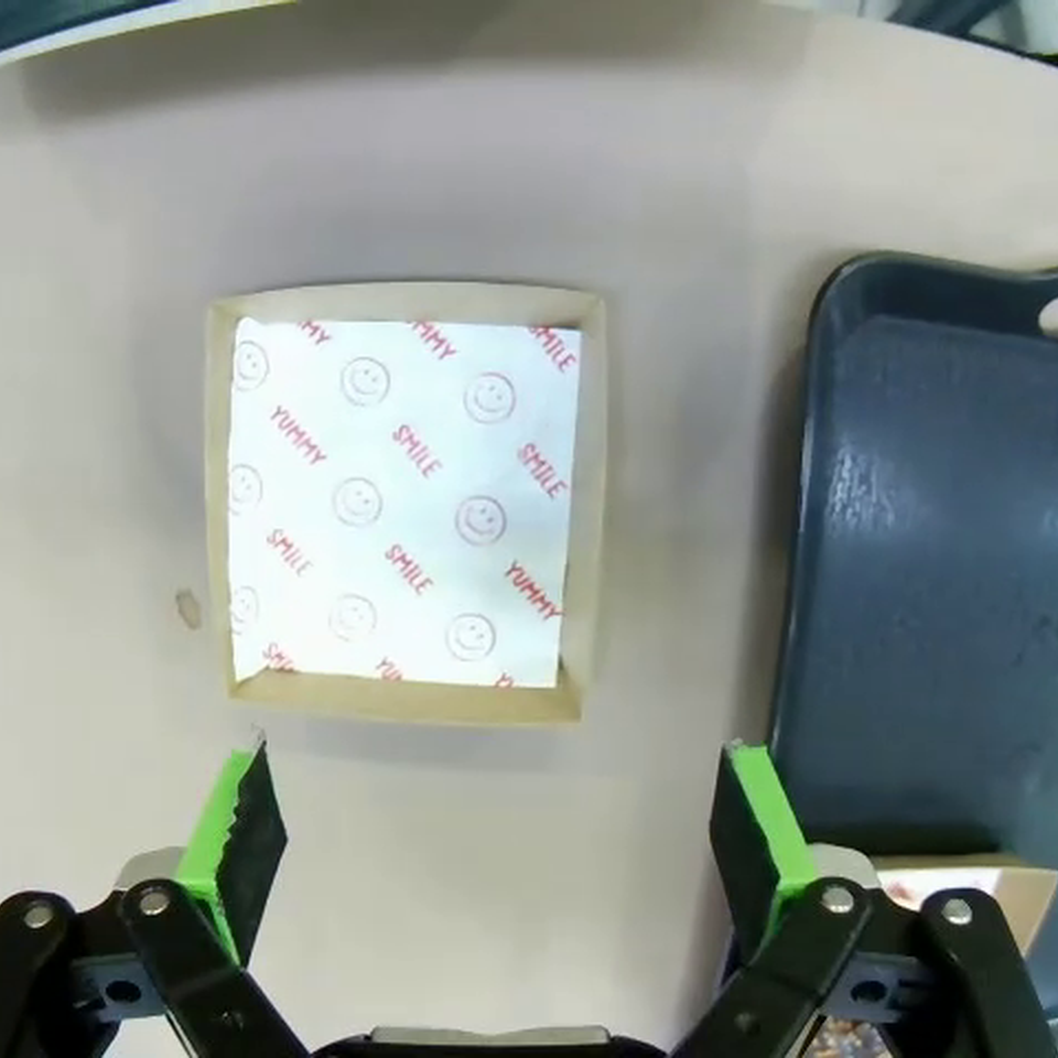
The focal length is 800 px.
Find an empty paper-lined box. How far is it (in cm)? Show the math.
Pixel: (406, 501)
Edges: (406, 283), (406, 719)
Size in pixels = 719 - 283 = 436 px
Real size ≈ 15.3 cm
Depth = focal length · real size / size in pixels = 800 · 15.3 / 436 = 28.1 cm
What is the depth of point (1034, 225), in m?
0.241
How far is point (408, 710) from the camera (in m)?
0.286
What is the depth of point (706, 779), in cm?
30.2
